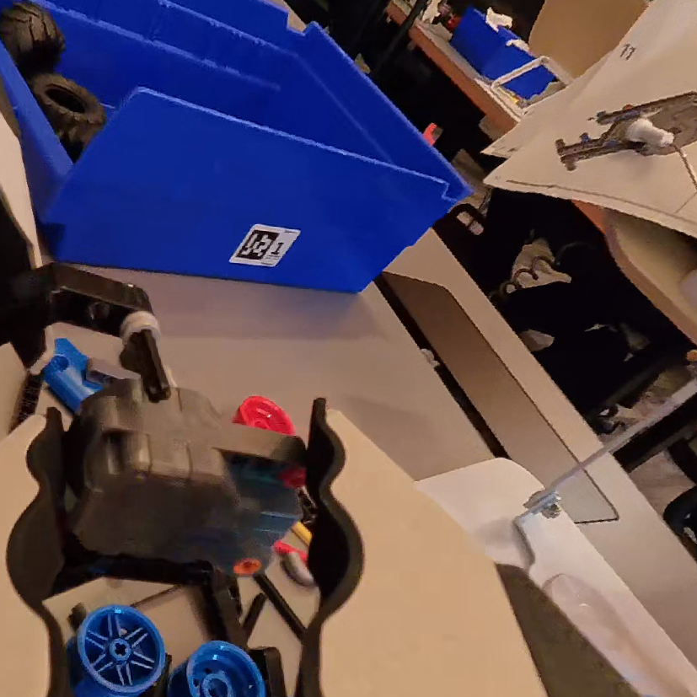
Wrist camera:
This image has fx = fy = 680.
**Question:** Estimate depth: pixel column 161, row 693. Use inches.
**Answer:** 8.0in.

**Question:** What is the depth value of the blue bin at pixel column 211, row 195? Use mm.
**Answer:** 375mm.

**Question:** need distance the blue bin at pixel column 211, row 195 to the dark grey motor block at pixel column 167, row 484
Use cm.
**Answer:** 28.2cm.

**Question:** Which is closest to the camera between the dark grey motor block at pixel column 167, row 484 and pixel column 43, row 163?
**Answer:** The dark grey motor block at pixel column 167, row 484.

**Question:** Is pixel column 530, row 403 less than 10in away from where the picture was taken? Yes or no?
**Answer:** No.

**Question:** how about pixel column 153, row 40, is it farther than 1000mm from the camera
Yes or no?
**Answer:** No.

